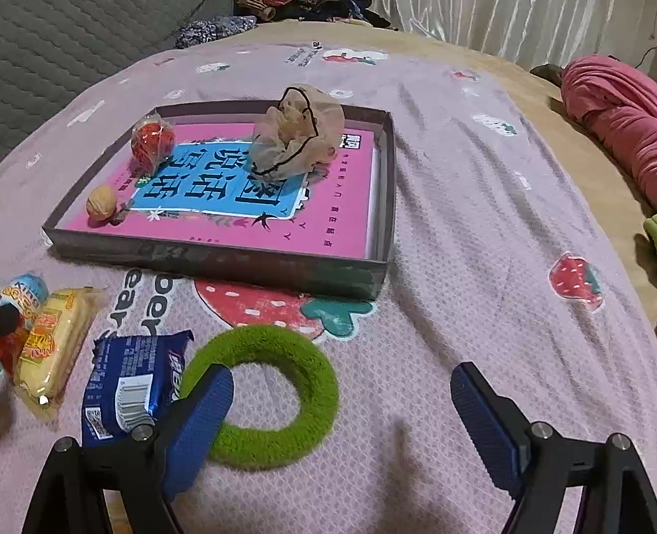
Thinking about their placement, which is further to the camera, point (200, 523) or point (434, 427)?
point (434, 427)

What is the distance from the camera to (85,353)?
0.507 ft

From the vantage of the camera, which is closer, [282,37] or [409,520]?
[409,520]

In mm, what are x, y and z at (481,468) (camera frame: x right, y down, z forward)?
(77, 102, 119)

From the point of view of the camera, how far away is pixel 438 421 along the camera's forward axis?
0.138 metres

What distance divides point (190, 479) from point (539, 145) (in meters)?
0.525

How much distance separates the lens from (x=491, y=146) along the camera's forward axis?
13.03 inches

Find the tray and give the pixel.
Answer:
(382, 212)

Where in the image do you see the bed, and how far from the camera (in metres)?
(473, 181), 0.285 metres

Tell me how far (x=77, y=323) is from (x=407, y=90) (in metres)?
0.489

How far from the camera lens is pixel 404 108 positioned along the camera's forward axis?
373mm

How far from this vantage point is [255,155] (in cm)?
27.0

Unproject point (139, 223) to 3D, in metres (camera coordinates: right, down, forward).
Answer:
(-0.166, -0.040, 0.234)

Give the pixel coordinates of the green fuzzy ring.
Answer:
[266,394]

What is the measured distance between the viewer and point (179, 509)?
0.100 m

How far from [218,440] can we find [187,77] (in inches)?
23.69

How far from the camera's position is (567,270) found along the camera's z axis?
0.689 feet

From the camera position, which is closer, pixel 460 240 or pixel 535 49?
pixel 460 240

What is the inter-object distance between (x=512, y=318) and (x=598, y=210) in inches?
11.31

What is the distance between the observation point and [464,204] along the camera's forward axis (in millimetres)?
257
